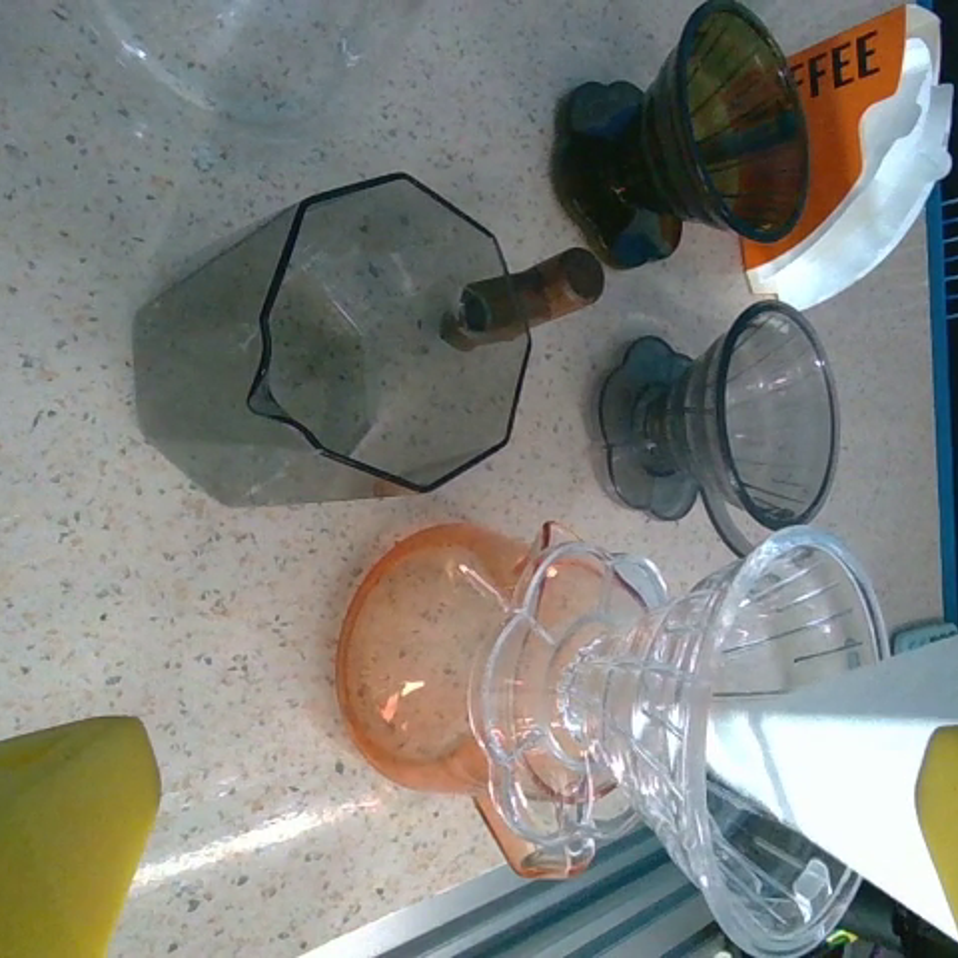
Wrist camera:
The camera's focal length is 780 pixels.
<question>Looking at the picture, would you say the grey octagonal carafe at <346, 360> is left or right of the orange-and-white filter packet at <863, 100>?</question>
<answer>left</answer>
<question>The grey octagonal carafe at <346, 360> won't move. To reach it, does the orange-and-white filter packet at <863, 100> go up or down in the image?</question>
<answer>down</answer>
